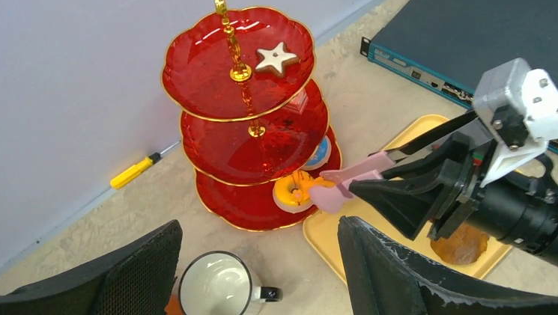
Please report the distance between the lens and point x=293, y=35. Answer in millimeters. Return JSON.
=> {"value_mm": 348}
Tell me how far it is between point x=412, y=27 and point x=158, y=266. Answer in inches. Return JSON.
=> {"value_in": 24.4}
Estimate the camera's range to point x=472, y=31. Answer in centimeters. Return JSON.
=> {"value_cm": 56.6}
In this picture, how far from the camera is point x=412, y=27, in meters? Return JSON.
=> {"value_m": 0.589}
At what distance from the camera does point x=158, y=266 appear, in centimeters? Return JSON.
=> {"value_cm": 11.6}
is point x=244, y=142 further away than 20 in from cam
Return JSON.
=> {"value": false}
